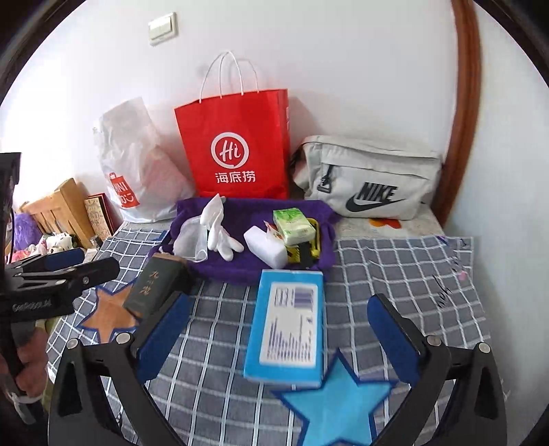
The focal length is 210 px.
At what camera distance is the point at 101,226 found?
71.3 centimetres

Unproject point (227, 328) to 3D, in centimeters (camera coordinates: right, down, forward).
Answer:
(-7.9, 14.6, 29.7)

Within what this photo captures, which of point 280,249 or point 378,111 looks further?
point 378,111

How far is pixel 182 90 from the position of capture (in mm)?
422

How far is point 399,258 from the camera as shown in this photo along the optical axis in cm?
37.6

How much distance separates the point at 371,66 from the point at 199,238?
0.562m

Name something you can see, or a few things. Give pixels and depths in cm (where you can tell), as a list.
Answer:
- blue box [288, 326]: 24.1 cm
- purple towel [240, 268]
- grey Nike bag [367, 178]: 40.9 cm
- white sponge block [266, 245]: 35.3 cm
- white mesh cloth [189, 238]
- dark green tin [154, 288]: 28.1 cm

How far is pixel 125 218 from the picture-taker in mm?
510

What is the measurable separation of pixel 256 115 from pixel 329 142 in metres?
0.158

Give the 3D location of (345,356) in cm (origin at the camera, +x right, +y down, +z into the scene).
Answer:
(9.4, 17.4, 25.2)

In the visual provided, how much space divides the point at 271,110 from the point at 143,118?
280 mm

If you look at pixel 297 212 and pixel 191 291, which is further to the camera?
pixel 297 212

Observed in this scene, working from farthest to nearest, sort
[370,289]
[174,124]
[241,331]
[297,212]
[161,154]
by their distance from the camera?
[174,124] → [161,154] → [297,212] → [370,289] → [241,331]

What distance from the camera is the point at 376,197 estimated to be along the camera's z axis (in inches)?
16.67

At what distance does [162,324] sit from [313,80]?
1.748 ft

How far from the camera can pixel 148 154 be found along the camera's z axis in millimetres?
386

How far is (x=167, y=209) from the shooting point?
47.9 centimetres

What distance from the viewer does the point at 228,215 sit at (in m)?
0.496
